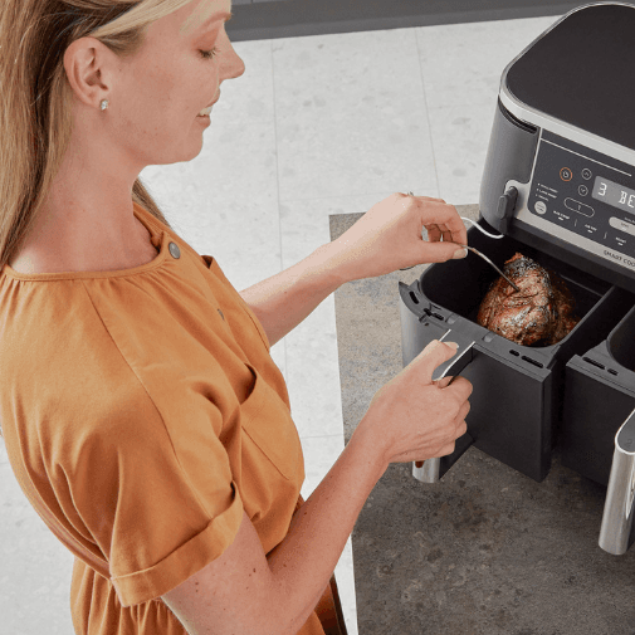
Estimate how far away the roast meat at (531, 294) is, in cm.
114.6
